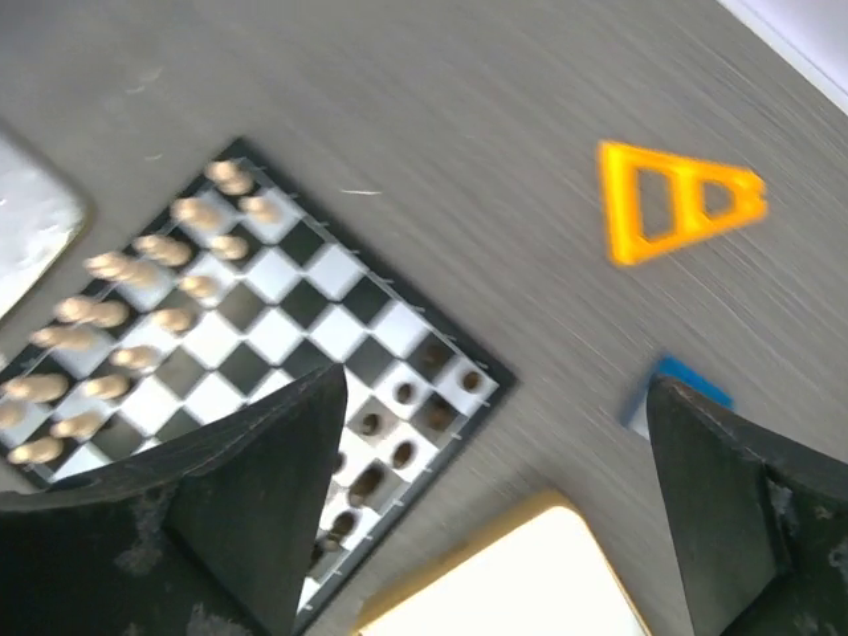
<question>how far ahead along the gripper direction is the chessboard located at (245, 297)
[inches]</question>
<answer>I'd say 7.7 inches.</answer>
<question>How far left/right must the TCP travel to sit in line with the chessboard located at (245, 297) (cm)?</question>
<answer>Roughly 18.6 centimetres to the left.</answer>
